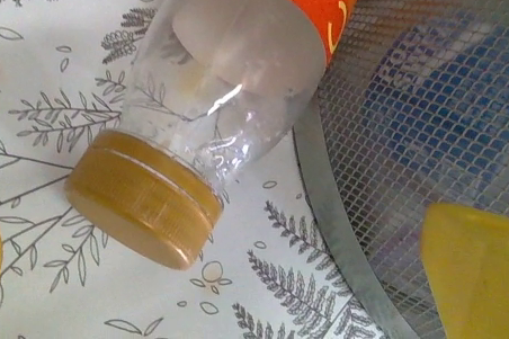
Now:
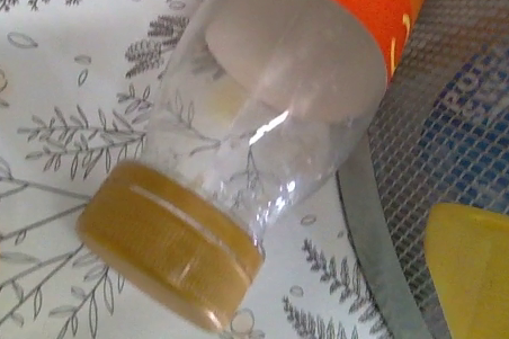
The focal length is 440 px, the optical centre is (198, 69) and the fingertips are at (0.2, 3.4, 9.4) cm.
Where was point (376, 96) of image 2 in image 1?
[317, 71]
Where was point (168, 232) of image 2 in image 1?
[141, 184]
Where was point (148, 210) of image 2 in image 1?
[124, 167]
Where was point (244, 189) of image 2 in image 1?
[205, 150]
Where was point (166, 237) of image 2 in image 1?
[139, 187]
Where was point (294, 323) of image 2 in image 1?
[258, 271]
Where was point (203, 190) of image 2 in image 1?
[170, 151]
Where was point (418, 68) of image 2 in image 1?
[358, 46]
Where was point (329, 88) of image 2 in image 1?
[274, 65]
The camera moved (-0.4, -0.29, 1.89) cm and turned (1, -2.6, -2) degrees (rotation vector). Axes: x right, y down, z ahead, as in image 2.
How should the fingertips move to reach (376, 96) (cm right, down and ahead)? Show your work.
Match in image 1: (317, 71)
Lens distortion: small
With the camera's turn undone = (317, 71) rotated by (-1, 2.6, 2) degrees = (338, 83)
Shift in x = 338 − 376 = -38 px
Pixels from centre = 338 − 198 = 140 px
Depth = (focal length × move right − pixels from centre × move ahead) / shift = (440 × (-0.4) − 140 × 1.89) / (-38) = (-176 − 264.6) / (-38) = -440.6 / (-38) = 11.6 cm
Right of the camera = (x − centre x) × depth / focal length = (376 − 198) × 11.6 / 440 = 4.7 cm
Down from the camera = (y − centre y) × depth / focal length = (96 − 69) × 11.6 / 440 = 0.7 cm
Offset = (right, down, depth) − fingertips = (4.7, 0.7, 11.6) − (0.2, 3.4, 9.4) = (4.5, -2.7, 2.2) cm
Between the fingers? no
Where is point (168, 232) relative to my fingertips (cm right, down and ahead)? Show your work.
Match in image 1: (141, 184)
Lens distortion: small
With the camera's turn undone = (141, 184) rotated by (-1, 2.6, 2) degrees = (157, 190)
Shift in y = 190 − 232 = -42 px
Pixels from centre = 190 − 69 = 121 px
Depth = (focal length × move down − pixels from centre × move ahead) / shift = (440 × (-0.29) − 121 × 1.89) / (-42) = (-127.6 − 228.69) / (-42) = -356.29 / (-42) = 8.5 cm
Right of the camera = (x − centre x) × depth / focal length = (168 − 198) × 8.5 / 440 = -0.6 cm
Down from the camera = (y − centre y) × depth / focal length = (232 − 69) × 8.5 / 440 = 3.1 cm
Offset = (right, down, depth) − fingertips = (-0.6, 3.1, 8.5) − (0.2, 3.4, 9.4) = (-0.8, -0.3, -0.9) cm
Between the fingers? yes
